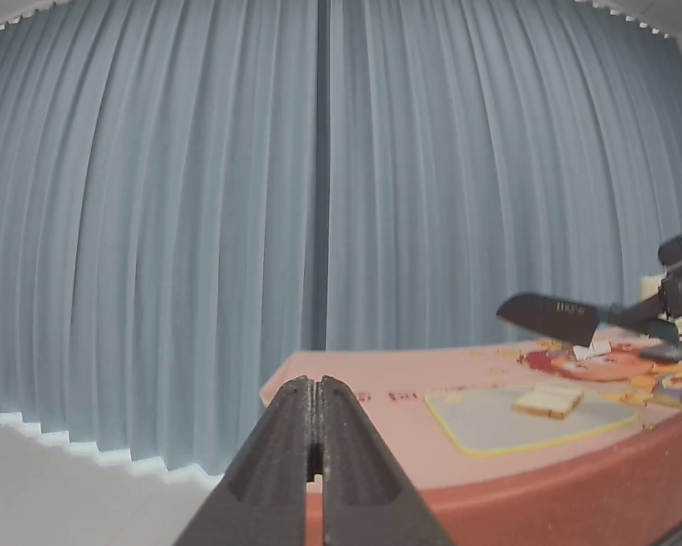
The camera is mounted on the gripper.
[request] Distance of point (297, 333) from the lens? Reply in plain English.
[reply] Looking through the camera, point (297, 333) is about 126 centimetres away.
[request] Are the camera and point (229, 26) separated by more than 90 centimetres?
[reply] Yes
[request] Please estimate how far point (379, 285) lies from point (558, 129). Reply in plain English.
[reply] The actual distance between point (379, 285) and point (558, 129) is close to 128 centimetres.
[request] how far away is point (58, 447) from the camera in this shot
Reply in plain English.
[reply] The distance from the camera to point (58, 447) is 115 centimetres.
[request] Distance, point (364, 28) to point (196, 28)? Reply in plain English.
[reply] The direct distance between point (364, 28) and point (196, 28) works out to 93 centimetres.
